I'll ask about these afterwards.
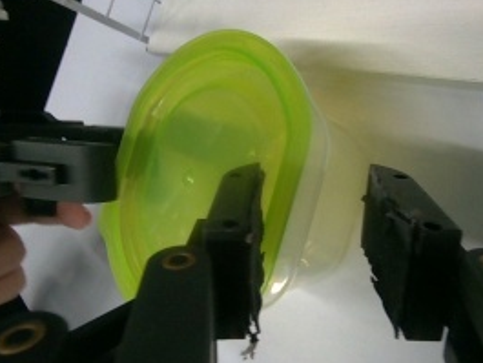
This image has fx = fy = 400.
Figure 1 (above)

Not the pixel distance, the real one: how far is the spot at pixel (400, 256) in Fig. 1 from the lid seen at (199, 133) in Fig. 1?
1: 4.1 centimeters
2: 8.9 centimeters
2: 8.9 centimeters
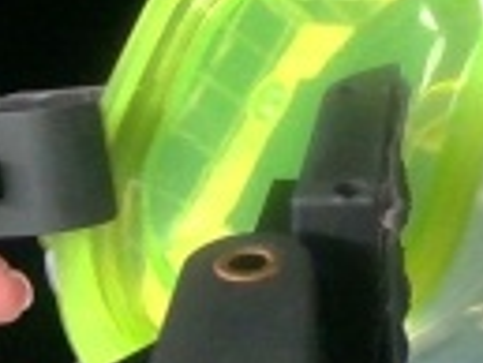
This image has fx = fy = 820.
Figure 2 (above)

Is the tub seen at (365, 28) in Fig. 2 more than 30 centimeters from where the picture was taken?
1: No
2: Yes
1: No
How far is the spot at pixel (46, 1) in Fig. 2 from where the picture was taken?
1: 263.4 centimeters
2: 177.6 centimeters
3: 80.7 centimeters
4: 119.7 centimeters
4: 119.7 centimeters
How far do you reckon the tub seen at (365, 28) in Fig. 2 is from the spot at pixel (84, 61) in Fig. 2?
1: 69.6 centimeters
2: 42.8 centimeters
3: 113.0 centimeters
3: 113.0 centimeters
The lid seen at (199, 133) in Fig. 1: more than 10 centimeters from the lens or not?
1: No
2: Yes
2: Yes
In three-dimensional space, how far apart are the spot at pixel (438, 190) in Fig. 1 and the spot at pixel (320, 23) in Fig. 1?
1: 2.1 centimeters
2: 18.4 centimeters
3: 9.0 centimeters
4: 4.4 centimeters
3: 9.0 centimeters
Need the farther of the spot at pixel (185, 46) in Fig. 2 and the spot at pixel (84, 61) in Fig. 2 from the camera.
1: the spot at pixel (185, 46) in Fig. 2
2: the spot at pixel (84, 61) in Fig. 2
2: the spot at pixel (84, 61) in Fig. 2
